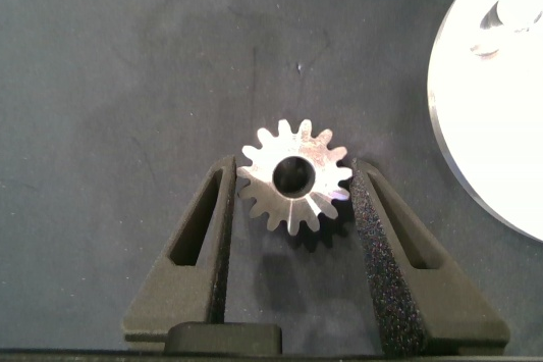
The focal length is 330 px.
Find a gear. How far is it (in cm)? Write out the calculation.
Pixel: (295, 198)
Endpoints: (294, 134), (294, 234)
Apparent span = 234 - 134 = 100 px
True span ≈ 3.7 cm
Distance = focal length × true span / apparent span = 330 × 3.7 / 100 = 12.2 cm
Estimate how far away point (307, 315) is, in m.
0.144
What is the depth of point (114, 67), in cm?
15.4
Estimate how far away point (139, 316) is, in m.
0.066
